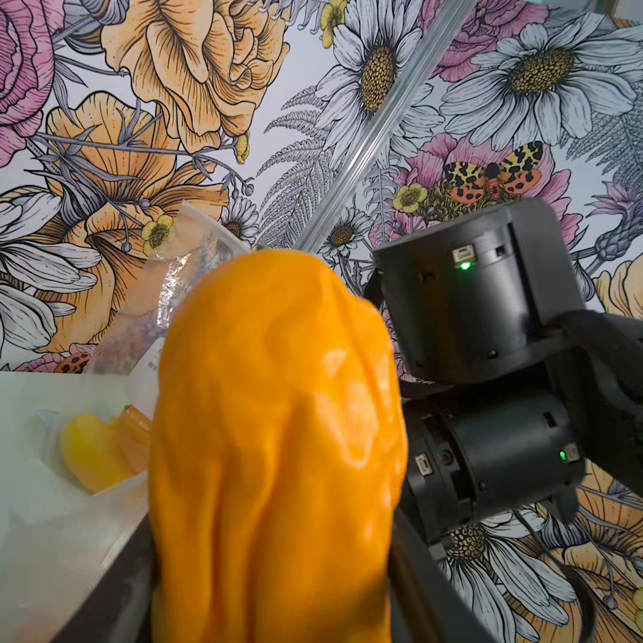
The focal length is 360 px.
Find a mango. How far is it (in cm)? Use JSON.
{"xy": [274, 445], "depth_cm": 7.0}
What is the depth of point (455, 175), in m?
0.690
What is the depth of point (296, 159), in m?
0.671
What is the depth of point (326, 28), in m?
0.560
